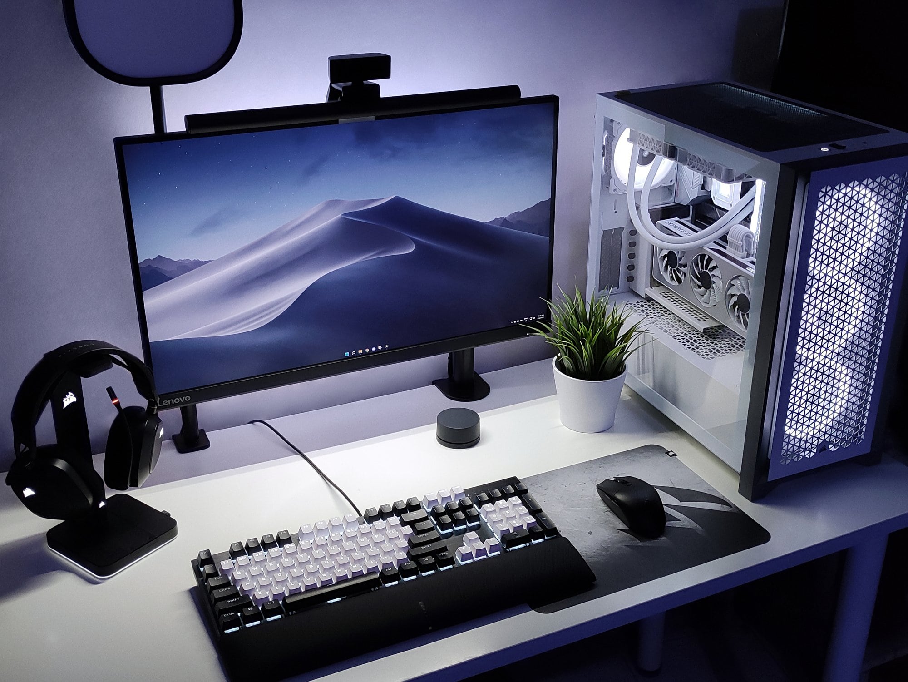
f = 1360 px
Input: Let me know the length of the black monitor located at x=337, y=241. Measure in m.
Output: 0.54 metres
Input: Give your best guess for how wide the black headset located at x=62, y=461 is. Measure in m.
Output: 0.18 metres
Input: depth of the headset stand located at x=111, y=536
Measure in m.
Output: 1.64 metres
